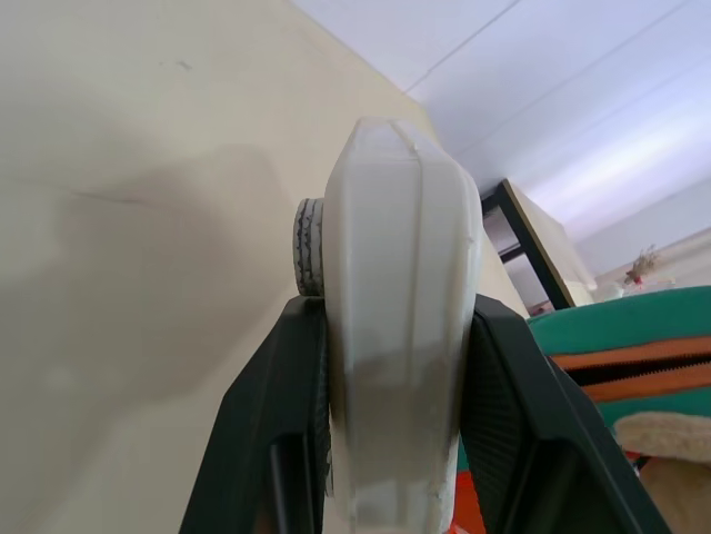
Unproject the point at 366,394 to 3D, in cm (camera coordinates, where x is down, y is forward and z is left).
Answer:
(2.2, 7.6, -0.2)

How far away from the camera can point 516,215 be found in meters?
0.952

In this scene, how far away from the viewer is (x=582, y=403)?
2.48 inches

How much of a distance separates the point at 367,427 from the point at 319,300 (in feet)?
0.081

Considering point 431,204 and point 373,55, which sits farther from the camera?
point 373,55

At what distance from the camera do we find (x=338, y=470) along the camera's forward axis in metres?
0.087

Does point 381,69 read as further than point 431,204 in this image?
Yes

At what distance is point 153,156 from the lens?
201 millimetres

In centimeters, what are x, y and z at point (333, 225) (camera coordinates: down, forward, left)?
(-0.7, 7.3, 0.4)

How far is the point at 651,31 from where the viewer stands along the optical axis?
0.690 m

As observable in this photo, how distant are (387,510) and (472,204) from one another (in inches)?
2.53

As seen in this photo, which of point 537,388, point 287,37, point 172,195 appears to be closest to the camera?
point 537,388

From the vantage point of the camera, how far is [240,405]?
0.213ft

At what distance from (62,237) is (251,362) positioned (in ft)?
0.395

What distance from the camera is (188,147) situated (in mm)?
222

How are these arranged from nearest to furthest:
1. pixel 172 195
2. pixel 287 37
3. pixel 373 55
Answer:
pixel 172 195 → pixel 287 37 → pixel 373 55

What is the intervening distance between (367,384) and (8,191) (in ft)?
0.468

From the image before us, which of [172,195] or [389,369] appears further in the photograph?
[172,195]

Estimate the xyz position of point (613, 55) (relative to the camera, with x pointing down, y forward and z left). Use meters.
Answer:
(-0.357, 0.721, -0.431)

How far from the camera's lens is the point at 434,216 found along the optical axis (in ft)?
0.232

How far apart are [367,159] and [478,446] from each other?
52 millimetres

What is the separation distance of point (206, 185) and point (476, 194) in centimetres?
17.5

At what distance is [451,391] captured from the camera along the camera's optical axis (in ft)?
0.251
